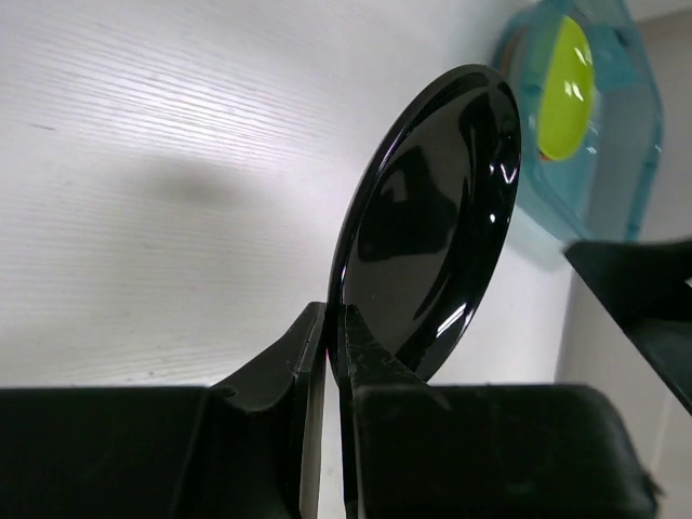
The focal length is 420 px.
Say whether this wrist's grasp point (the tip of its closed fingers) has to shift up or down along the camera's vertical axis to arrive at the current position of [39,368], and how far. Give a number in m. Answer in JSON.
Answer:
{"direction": "down", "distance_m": 0.042}

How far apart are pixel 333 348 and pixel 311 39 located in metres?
0.269

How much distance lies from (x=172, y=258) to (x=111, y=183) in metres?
0.058

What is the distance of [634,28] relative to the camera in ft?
1.606

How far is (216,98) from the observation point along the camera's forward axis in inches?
10.93

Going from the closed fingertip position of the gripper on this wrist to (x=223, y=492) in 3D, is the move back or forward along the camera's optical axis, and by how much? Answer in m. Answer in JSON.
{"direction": "back", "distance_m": 0.108}

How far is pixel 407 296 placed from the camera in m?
0.195

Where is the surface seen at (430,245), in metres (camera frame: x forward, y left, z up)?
(0.199, -0.038, 0.009)

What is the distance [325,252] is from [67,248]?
0.605ft

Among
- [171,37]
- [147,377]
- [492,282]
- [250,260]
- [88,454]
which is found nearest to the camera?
[88,454]

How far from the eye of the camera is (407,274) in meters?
0.189

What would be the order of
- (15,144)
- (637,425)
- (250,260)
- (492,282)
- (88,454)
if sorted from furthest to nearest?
(637,425)
(492,282)
(250,260)
(15,144)
(88,454)

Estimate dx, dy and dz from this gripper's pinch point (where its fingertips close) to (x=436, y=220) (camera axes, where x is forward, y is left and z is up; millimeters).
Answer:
(46, -46, 37)

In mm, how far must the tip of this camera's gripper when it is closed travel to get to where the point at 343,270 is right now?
26

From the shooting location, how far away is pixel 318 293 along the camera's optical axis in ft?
1.177

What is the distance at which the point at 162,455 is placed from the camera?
3.1cm

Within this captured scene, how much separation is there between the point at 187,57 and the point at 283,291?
0.174 metres

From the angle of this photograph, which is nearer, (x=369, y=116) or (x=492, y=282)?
(x=369, y=116)

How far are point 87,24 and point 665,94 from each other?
0.760 metres

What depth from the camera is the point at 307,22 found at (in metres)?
0.310

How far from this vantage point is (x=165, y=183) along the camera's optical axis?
0.870 ft

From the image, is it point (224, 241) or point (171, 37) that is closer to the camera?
point (171, 37)

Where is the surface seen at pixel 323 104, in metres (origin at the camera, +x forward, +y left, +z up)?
(0.332, 0.020, 0.127)

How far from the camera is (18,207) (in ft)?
0.720

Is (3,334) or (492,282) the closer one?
(3,334)

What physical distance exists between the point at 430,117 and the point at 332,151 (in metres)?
0.200

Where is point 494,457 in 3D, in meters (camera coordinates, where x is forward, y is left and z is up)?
(0.031, -0.011, -0.014)
